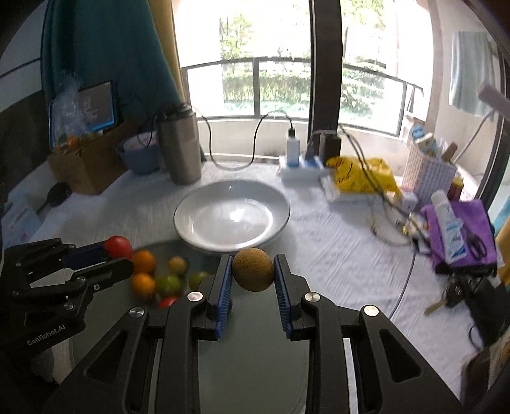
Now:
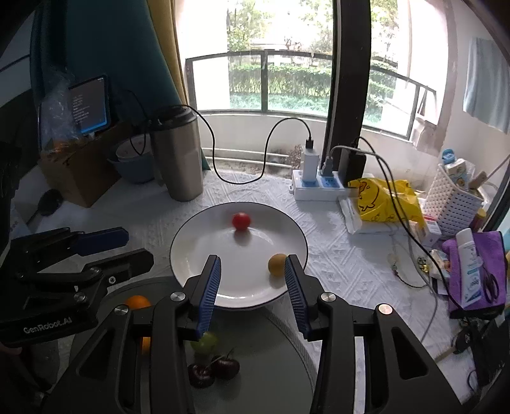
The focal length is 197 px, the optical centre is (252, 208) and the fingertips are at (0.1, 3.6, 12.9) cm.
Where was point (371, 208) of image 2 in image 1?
[346, 179]
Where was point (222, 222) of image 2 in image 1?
[218, 196]
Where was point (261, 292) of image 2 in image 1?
[251, 239]
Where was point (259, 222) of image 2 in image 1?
[249, 195]
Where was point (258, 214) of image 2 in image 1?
[248, 190]
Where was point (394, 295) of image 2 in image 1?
[374, 250]
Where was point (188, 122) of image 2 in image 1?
[189, 116]
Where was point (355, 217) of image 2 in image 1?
[333, 188]
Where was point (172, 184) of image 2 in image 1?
[175, 170]
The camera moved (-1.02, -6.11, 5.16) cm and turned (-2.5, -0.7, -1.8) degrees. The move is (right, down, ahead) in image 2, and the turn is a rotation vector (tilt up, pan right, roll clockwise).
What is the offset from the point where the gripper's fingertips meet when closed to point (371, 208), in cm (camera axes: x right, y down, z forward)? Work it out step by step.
In image 1: (346, 179)
Lens distortion: too large to triangulate
Depth: about 26.8 cm
Right of the camera: about 18.7 cm
Down from the camera: about 0.1 cm
Offset = (right, down, depth) - fingertips = (18.7, 0.1, 26.8) - (0.1, 3.6, 12.9) = (18.6, -3.5, 13.9) cm
Between the fingers? no
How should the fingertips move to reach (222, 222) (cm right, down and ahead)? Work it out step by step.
In image 1: (218, 196)
Lens distortion: small
Without the rotation = (218, 196) rotated by (2.5, 0.7, 1.8) degrees = (221, 186)
Parallax in y = 186 - 222 = -36 px
Pixels from centre = 186 - 208 = -22 px
Depth = (focal length * move down - pixels from centre * move ahead) / parallax = (197 * (-6.11) - (-22) * 5.16) / (-36) = (-1203.67 - (-113.52)) / (-36) = -1090.15 / (-36) = 30.3 cm
Right of the camera = (x - centre x) * depth / focal length = (222 - 252) * 30.3 / 197 = -4.6 cm
Down from the camera = (y - centre y) * depth / focal length = (222 - 208) * 30.3 / 197 = 2.2 cm
Offset = (right, down, depth) - fingertips = (-4.6, 2.2, 30.3) - (0.1, 3.6, 12.9) = (-4.7, -1.4, 17.4) cm
Between the fingers? no
